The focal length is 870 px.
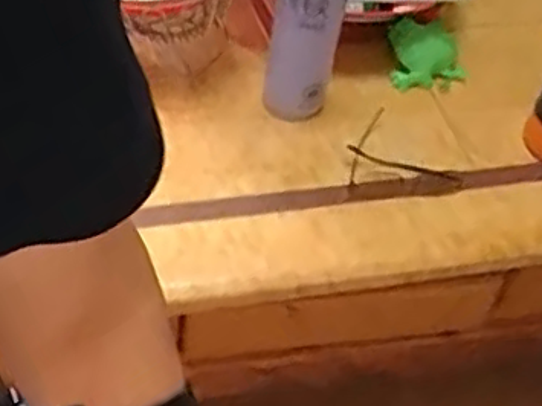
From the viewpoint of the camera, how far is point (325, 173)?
1052 mm

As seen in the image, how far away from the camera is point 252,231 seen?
3.148 ft

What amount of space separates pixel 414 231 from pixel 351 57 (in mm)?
306

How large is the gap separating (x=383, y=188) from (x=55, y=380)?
697mm

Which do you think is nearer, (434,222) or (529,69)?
(434,222)

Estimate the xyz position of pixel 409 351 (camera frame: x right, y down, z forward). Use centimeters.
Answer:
(19.0, 20.6, 121.3)

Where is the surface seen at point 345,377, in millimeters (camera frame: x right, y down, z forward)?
(106, 250, 1248)

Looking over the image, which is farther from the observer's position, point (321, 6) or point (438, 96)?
point (438, 96)

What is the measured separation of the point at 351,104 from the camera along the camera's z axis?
1127mm

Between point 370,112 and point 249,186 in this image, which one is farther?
point 370,112

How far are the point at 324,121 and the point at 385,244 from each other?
20.9 centimetres

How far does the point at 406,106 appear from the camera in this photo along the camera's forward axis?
1.150 meters

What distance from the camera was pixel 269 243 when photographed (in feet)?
3.151

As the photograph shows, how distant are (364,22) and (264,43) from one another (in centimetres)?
14.9

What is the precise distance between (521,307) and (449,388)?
20.9 cm

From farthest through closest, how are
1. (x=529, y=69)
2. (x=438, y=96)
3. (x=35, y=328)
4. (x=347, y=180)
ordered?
(x=529, y=69) → (x=438, y=96) → (x=347, y=180) → (x=35, y=328)

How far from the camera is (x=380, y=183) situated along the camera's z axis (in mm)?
1045

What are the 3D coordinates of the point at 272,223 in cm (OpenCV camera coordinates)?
(0.1, 2.3, 97.3)

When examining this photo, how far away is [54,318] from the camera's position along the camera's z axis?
35.8cm

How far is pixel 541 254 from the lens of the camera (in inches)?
39.50

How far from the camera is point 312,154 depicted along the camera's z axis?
1.069m

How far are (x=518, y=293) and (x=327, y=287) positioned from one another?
0.276 meters

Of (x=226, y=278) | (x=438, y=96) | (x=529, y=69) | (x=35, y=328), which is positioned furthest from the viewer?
(x=529, y=69)
